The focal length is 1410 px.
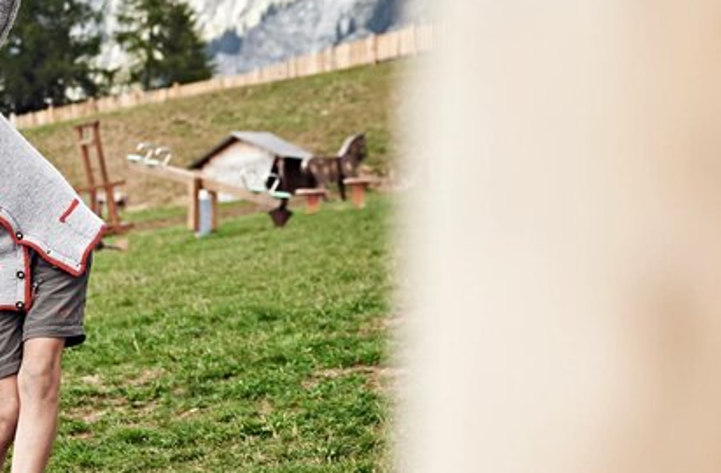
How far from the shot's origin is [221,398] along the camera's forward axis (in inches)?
323

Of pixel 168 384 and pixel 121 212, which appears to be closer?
pixel 168 384

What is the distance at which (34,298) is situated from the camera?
3702mm

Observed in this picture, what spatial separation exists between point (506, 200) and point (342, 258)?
12880 mm

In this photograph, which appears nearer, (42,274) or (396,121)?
(396,121)

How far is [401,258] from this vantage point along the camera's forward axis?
2.47 ft

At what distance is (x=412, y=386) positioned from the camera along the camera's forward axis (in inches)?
29.9

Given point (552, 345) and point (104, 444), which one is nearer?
point (552, 345)

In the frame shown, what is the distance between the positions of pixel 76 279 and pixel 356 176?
20.8 metres

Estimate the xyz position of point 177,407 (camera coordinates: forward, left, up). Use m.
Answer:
(8.10, 1.05, -0.98)

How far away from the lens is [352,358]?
29.1ft

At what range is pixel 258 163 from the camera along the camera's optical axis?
77.6 ft

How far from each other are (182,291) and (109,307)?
2.58 ft

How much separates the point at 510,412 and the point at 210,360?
8.53 metres

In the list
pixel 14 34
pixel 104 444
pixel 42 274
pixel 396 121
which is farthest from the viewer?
pixel 14 34

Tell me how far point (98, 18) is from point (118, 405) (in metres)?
50.9

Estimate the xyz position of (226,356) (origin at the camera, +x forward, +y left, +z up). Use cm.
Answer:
(916, 87, -78)

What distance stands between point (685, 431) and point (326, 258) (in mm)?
13028

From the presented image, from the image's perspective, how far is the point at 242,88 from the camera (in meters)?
39.6

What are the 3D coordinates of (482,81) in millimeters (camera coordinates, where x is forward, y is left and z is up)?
(698, -58, 76)

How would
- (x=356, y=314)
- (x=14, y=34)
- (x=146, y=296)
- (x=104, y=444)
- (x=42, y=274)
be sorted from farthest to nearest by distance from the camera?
(x=14, y=34)
(x=146, y=296)
(x=356, y=314)
(x=104, y=444)
(x=42, y=274)

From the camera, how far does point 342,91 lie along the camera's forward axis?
37.3 metres

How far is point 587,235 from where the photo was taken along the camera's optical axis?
2.17 feet
